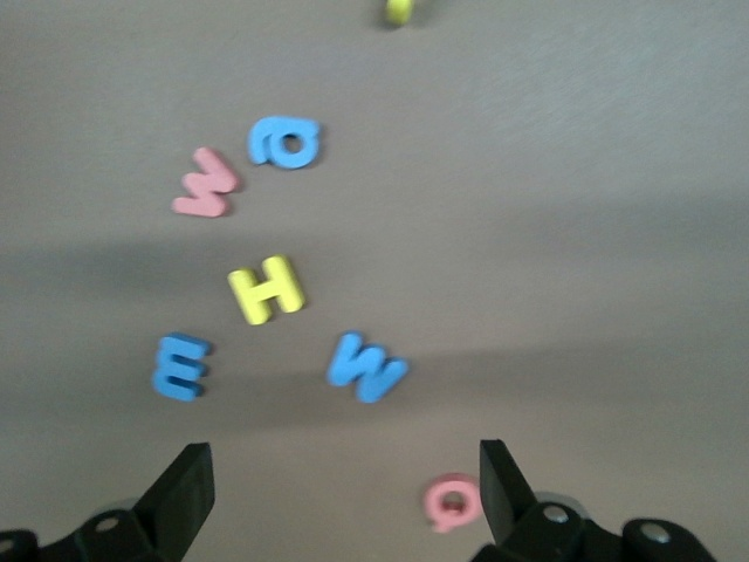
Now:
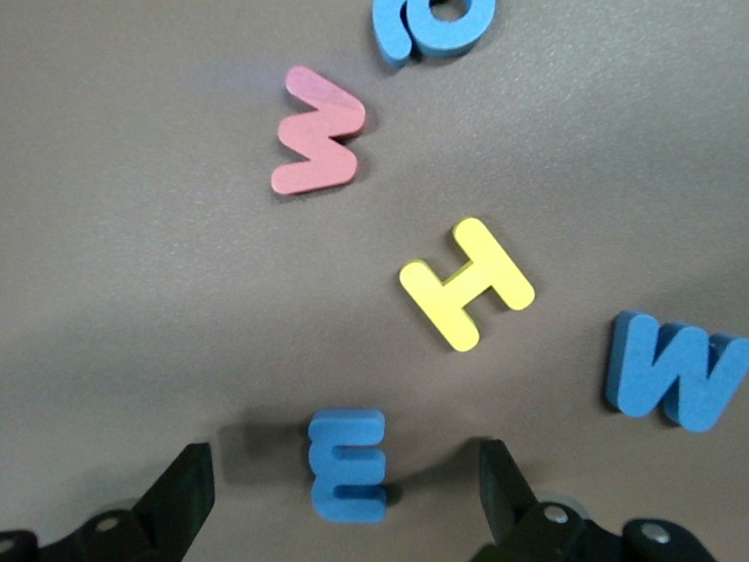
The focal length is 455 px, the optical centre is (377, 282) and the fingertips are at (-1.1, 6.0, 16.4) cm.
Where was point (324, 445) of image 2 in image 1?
[166, 351]
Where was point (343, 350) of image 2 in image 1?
[191, 305]
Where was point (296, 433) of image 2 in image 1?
[153, 342]
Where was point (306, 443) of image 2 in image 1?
[156, 348]
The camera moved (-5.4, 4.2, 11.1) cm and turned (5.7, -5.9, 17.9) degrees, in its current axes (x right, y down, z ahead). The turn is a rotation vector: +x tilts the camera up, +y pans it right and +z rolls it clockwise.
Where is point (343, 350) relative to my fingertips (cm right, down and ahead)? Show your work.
Match in image 1: (191, 305)
Lens distortion: small
Corrected for the turn = (191, 305) rotated by (-5.7, 5.9, -17.9) degrees = (263, 397)
Disparity in x = 263 − 343 = -80 px
Pixels from centre = 263 − 377 = -114 px
Depth = (focal length × move right − pixels from centre × move ahead) ÷ disparity = (455 × (-5.4) − (-114) × 11.1) ÷ (-80) = (-2457 − (-1265.4)) ÷ (-80) = -1191.6 ÷ (-80) = 14.9 cm
Right of the camera = (x − centre x) × depth ÷ focal length = (343 − 377) × 14.9 ÷ 455 = -1.1 cm
Down from the camera = (y − centre y) × depth ÷ focal length = (350 − 282) × 14.9 ÷ 455 = 2.2 cm
From the fingertips = (right, down, depth) − fingertips = (-1.1, 2.2, 14.9) − (-1.1, 6.0, 16.4) = (0.0, -3.8, -1.5) cm
Between the fingers? no
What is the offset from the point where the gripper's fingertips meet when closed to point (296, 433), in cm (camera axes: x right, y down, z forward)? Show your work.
Match in image 1: (153, 342)
Lens distortion: small
Corrected for the turn = (153, 342) rotated by (-5.7, 5.9, -17.9) degrees = (238, 443)
Disparity in x = 238 − 296 = -58 px
Pixels from centre = 238 − 377 = -139 px
Depth = (focal length × move right − pixels from centre × move ahead) ÷ disparity = (455 × (-5.4) − (-139) × 11.1) ÷ (-58) = (-2457 − (-1542.9)) ÷ (-58) = -914.1 ÷ (-58) = 15.8 cm
Right of the camera = (x − centre x) × depth ÷ focal length = (296 − 377) × 15.8 ÷ 455 = -2.8 cm
Down from the camera = (y − centre y) × depth ÷ focal length = (433 − 282) × 15.8 ÷ 455 = 5.2 cm
From the fingertips = (right, down, depth) − fingertips = (-2.8, 5.2, 15.8) − (-1.1, 6.0, 16.4) = (-1.7, -0.8, -0.6) cm
Between the fingers? yes
